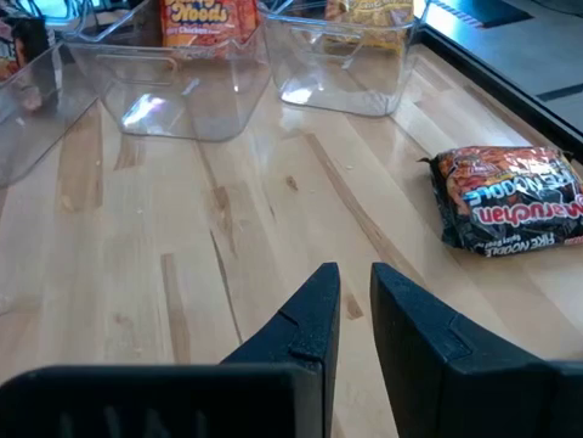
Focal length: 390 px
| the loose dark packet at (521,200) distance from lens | 294 millimeters |
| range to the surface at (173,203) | 374 millimeters |
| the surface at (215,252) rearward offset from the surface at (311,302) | 250 millimeters |
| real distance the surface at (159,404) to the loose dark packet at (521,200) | 322 millimeters |
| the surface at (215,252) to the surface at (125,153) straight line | 179 millimeters |
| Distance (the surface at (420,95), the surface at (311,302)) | 456 millimeters |
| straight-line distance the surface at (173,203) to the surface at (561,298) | 328 millimeters |
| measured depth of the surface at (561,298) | 273 millimeters |
